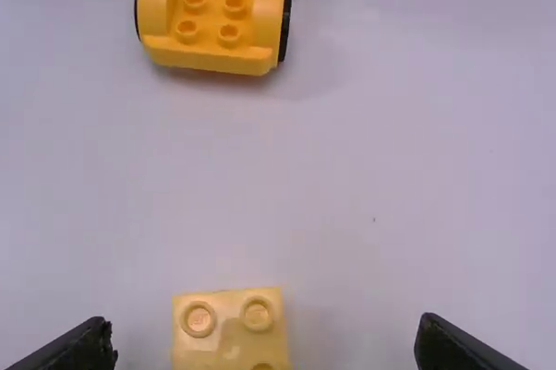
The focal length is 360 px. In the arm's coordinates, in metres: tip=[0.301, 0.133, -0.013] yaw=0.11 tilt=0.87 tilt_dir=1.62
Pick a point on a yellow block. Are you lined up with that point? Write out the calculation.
Yellow block: at (218, 24)
Going straight down, the gripper lands at: (263, 337)
Error right in the picture ~ -0.017 m
Error up in the picture ~ 0.114 m
Picture right, in the arm's axes = (cos(yaw), sin(yaw)) = (cos(0.11), sin(0.11)) = (0.994, 0.110)
Picture up, in the arm's axes = (-sin(yaw), cos(yaw)) = (-0.110, 0.994)
Move = error right * picture right + error up * picture up = -0.017 * (0.994, 0.110) + 0.114 * (-0.110, 0.994) = (-0.029, 0.111) m
Target = tip + move = (0.301, 0.133) + (-0.029, 0.111) = (0.272, 0.244) m
Distance to move = sqrt((-0.029)**2 + 0.111**2) = 0.115 m
Lined up (within 0.02 m)? 0.115 >= 0.02, so no
